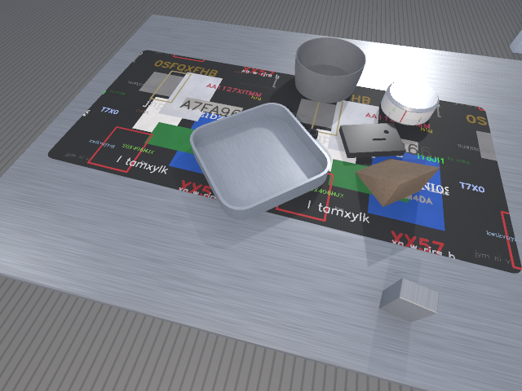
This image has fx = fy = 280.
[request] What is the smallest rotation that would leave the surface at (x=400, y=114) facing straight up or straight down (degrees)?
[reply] 90°
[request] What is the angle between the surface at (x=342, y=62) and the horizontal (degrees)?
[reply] 84°
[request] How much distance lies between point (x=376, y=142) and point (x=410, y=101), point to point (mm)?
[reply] 96 mm
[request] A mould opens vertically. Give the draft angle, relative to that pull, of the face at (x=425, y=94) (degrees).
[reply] 90°
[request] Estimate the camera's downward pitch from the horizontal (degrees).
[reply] 57°
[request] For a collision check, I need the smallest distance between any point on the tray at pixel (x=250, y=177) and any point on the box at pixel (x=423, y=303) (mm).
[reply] 157 mm
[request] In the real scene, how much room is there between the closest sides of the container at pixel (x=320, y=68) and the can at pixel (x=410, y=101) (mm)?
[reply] 50 mm
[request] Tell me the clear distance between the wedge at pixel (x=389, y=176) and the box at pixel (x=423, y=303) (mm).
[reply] 117 mm
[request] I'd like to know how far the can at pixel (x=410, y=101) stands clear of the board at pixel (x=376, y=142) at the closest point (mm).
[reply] 15 mm
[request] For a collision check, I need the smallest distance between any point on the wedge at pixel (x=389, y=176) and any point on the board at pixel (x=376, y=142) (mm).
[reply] 5 mm
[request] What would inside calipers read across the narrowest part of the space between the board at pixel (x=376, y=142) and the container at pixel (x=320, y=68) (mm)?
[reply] 68 mm
